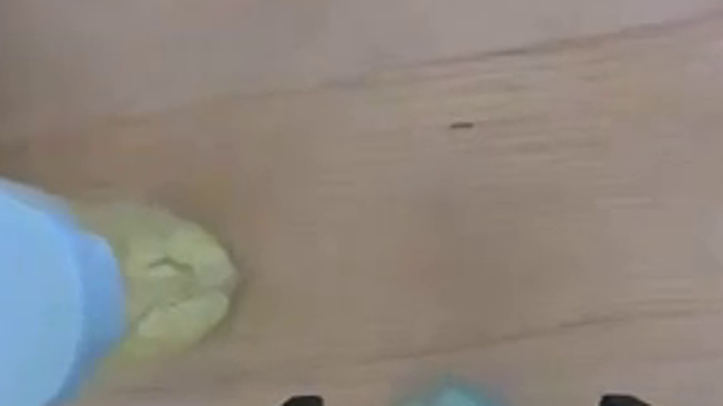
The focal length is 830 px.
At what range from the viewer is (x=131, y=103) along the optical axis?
0.15 m

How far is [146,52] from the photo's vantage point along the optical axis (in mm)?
149

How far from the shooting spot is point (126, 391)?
14.7cm

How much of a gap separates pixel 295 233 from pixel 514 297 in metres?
0.04

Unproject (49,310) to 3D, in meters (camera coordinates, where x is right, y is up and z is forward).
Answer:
(-0.031, -0.011, 0.083)

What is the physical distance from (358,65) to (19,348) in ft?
0.26

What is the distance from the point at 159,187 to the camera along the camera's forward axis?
0.484 ft

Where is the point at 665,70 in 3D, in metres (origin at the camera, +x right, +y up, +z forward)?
(0.049, 0.021, 0.136)

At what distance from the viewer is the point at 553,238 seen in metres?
0.14

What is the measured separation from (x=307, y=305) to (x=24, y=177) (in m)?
0.06

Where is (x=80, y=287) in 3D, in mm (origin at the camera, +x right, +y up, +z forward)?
(-28, -9, 83)

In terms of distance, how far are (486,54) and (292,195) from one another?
0.132 feet

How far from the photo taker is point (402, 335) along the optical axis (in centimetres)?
14.0

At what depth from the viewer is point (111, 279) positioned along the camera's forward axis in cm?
8.8

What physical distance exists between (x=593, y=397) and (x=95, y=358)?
0.277ft

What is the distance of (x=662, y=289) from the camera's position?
0.441ft

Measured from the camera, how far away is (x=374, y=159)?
0.468 feet
